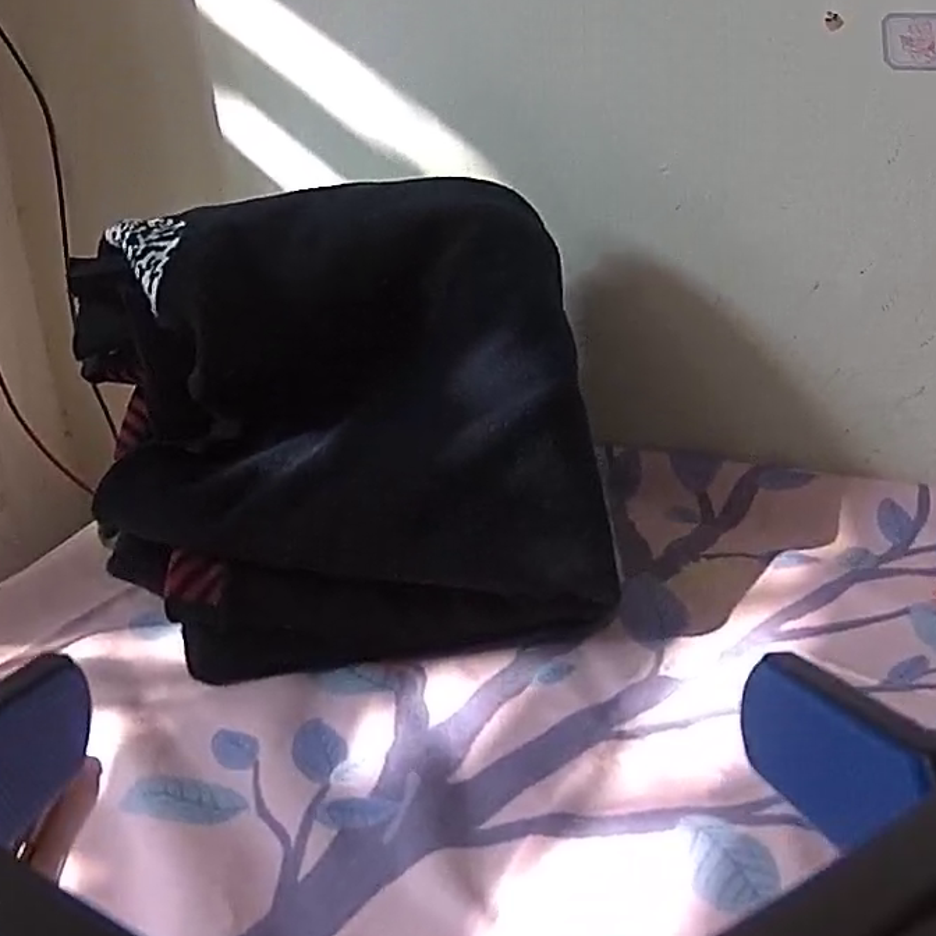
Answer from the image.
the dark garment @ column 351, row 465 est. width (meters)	0.201
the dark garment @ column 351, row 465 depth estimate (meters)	0.405
